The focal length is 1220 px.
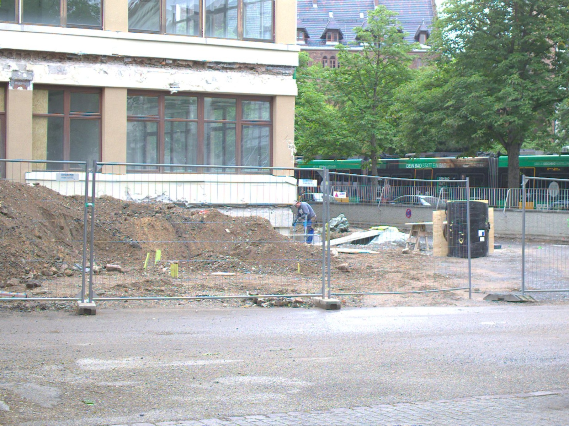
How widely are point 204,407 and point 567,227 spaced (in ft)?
112

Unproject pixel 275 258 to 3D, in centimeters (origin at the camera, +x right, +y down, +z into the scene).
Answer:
(-19, 99, 2625)

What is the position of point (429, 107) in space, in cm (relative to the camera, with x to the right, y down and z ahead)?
(586, -425, 4927)

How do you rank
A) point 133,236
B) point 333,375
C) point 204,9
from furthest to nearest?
point 204,9 → point 133,236 → point 333,375

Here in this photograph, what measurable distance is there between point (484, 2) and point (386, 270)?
2480 centimetres

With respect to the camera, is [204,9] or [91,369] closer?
[91,369]

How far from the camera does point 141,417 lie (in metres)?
8.59

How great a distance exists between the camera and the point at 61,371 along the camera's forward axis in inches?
427

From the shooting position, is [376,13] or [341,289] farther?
[376,13]

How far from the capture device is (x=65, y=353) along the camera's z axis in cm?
1215

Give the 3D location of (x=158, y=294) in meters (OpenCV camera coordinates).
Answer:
(-1.91, 1.23, 18.58)

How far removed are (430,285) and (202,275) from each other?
429 cm

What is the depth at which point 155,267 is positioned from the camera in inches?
918

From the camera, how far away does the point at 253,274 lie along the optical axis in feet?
76.5

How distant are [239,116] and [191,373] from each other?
2827 centimetres

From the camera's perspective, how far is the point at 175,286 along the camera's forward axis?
19.4 m

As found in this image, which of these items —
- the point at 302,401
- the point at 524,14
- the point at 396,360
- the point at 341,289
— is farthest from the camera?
the point at 524,14

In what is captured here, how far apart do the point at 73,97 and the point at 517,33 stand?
21861mm

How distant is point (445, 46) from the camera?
171 feet

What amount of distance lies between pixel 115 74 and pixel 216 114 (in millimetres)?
8658

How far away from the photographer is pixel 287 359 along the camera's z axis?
11.8 meters

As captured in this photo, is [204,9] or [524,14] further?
[524,14]

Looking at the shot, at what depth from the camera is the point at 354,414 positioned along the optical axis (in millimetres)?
8893
